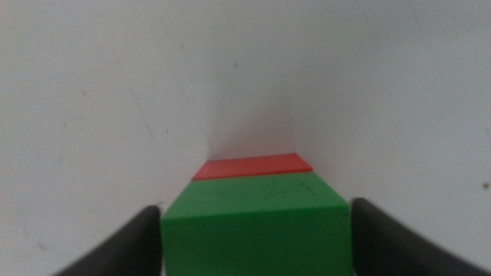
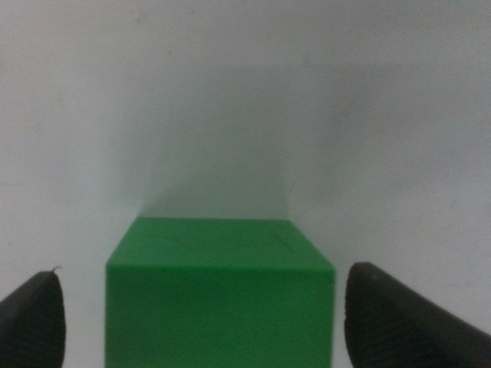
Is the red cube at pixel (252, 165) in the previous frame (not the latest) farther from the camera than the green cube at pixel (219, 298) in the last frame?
yes
